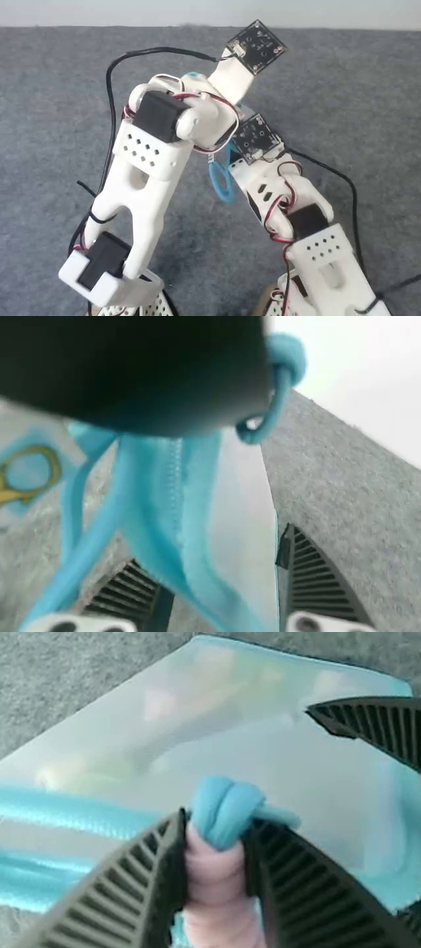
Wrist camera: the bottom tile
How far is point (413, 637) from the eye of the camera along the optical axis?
288 millimetres

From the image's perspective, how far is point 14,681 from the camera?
0.33 meters

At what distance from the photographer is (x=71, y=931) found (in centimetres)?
9.5

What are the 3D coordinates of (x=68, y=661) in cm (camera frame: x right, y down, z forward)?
(-8.1, -7.3, 32.6)

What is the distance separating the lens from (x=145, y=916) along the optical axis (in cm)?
9.7

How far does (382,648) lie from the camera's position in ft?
0.96

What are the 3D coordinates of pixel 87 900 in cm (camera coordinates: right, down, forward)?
(-2.1, 1.9, 10.3)

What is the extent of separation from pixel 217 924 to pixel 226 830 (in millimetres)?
22

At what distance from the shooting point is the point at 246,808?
125 millimetres

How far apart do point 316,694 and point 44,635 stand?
0.529 ft

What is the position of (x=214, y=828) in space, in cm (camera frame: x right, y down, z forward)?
(0.1, 0.8, 12.4)

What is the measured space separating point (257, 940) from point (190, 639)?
219 millimetres

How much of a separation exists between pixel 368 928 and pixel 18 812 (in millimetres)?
116

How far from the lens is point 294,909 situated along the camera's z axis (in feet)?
0.33

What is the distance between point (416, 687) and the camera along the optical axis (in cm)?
28.9

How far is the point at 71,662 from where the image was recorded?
0.33 m

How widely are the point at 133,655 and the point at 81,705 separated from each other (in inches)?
1.59
